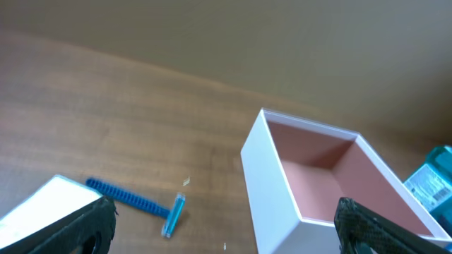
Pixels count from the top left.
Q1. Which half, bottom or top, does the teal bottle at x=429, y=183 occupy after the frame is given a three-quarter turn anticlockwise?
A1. Bottom.

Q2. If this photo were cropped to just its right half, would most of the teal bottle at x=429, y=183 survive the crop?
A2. Yes.

